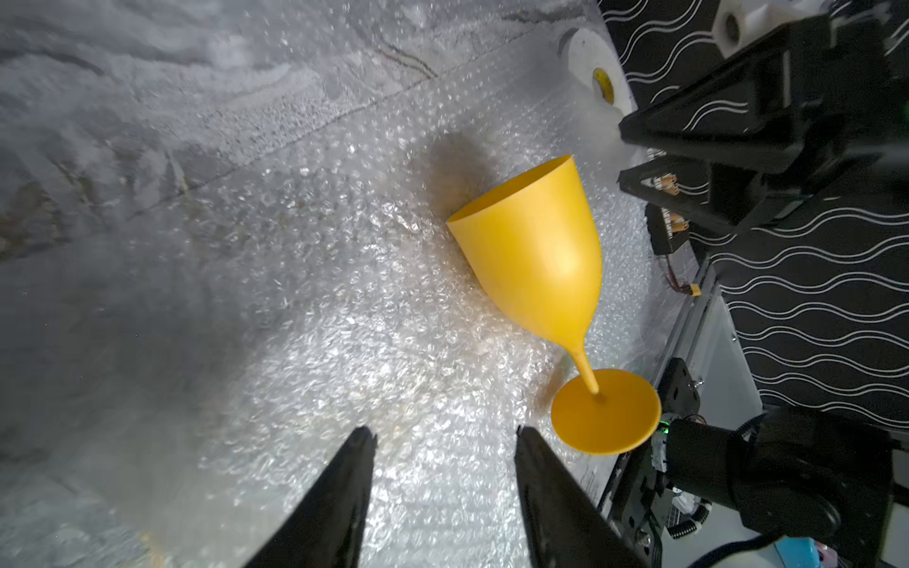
How big a vertical shift, in the end effector's frame, aims the gripper at the yellow goblet? Round it.
Answer:
3cm up
How far away does the yellow goblet sit from the point where this was shot? Round it.
Answer:
17cm
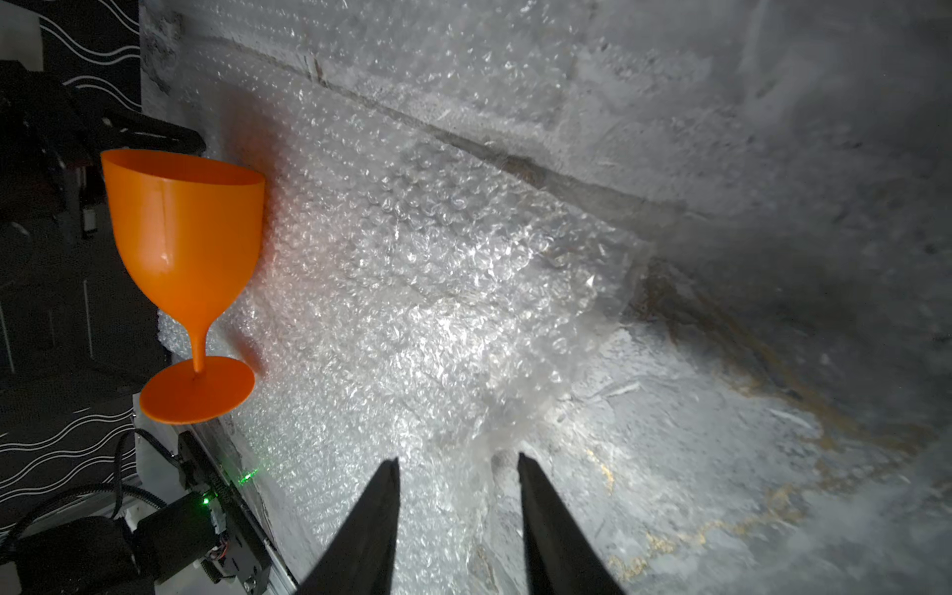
How big a vertical shift, in the end effector's frame, aims the gripper at the orange goblet? Round it.
Answer:
4cm up
How far away does the bubble wrap sheet seen at <434, 288> sit from the point where this was shot? Round it.
Answer:
17cm
